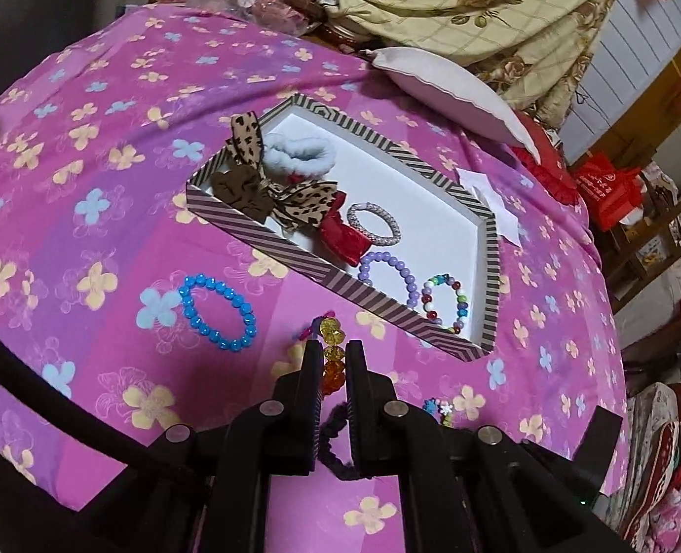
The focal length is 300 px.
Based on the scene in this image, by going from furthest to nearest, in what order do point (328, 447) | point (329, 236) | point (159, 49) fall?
point (159, 49) > point (329, 236) > point (328, 447)

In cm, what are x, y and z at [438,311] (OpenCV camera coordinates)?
(10.5, 3.8, 31.2)

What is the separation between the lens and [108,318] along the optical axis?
18.4 cm

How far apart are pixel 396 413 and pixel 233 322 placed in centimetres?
18.1

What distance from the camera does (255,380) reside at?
21.4cm

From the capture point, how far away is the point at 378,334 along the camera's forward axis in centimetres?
27.5

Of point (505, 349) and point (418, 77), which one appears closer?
point (505, 349)

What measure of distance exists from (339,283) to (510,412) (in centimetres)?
25.5

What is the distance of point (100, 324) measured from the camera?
7.05 inches

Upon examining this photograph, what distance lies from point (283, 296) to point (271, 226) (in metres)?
0.071

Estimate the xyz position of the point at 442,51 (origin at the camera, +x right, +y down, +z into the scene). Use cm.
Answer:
(29.2, -63.3, 64.6)

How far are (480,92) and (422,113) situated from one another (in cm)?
13.7

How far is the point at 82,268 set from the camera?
0.616 feet

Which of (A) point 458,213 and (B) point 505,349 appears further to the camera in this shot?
(A) point 458,213

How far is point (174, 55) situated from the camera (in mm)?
363

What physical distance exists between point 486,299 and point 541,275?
232 mm

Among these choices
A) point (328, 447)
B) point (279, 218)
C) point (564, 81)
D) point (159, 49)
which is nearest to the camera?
point (328, 447)

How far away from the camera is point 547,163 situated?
0.653 metres

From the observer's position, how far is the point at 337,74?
1.619ft

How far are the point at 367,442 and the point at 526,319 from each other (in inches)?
15.95

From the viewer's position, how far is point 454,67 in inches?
19.31

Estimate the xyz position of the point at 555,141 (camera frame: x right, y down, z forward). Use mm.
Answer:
(862, -531, 896)

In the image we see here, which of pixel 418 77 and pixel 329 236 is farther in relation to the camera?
pixel 418 77
